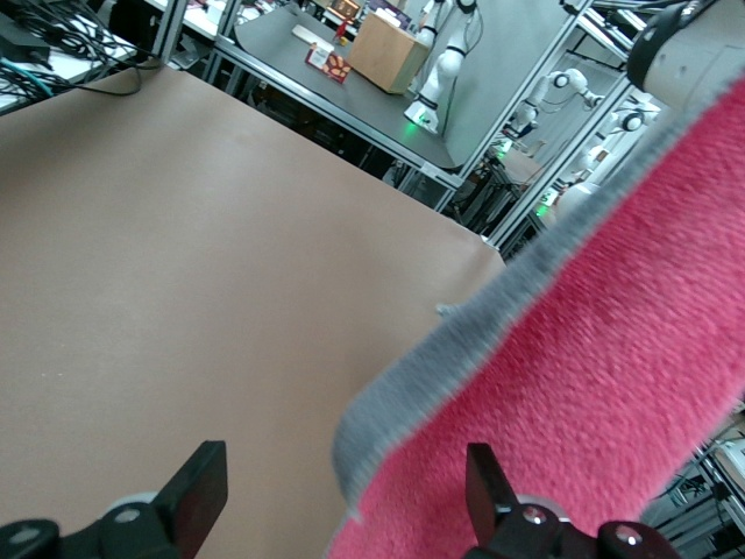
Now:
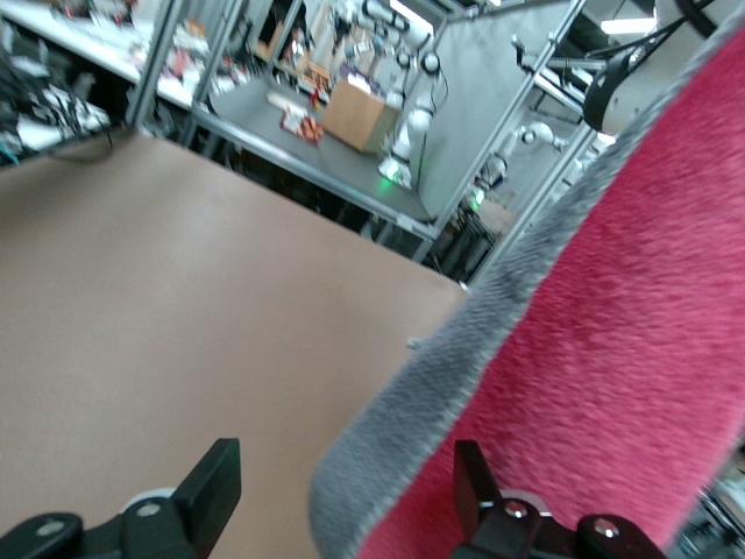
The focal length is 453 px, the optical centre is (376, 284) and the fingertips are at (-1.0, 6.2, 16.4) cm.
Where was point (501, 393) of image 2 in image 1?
[520, 362]
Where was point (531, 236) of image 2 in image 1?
[565, 217]
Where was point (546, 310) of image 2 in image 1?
[573, 290]
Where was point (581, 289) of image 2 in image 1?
[607, 271]
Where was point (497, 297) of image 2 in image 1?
[529, 268]
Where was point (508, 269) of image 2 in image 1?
[541, 246]
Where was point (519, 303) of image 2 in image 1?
[546, 272]
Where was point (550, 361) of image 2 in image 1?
[569, 334]
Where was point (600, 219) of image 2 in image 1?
[632, 209]
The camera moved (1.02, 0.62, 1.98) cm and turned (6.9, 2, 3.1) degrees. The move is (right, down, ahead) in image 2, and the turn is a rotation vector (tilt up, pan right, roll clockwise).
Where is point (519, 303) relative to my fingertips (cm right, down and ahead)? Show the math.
Same point in image 1: (546, 272)
Lens distortion: small
With the camera's turn undone = (546, 272) rotated by (-6.9, -2, -3.1) degrees = (529, 318)
Parallax in y = 318 - 303 = 15 px
Pixels from centre = 318 - 284 = 34 px
Depth = (focal length × move down - pixels from centre × move ahead) / parallax = (453 × 0.62 - 34 × 1.98) / 15 = (280.86 - 67.32) / 15 = 213.54 / 15 = 14.2 cm
Right of the camera = (x - centre x) × depth / focal length = (519 - 376) × 14.2 / 453 = 4.5 cm
Down from the camera = (y - centre y) × depth / focal length = (303 - 284) × 14.2 / 453 = 0.6 cm
From the fingertips = (right, down, depth) - fingertips = (4.5, 0.6, 14.2) - (-1.0, 6.2, 16.4) = (5.5, -5.6, -2.2) cm
Is that point where the fingertips would close? no
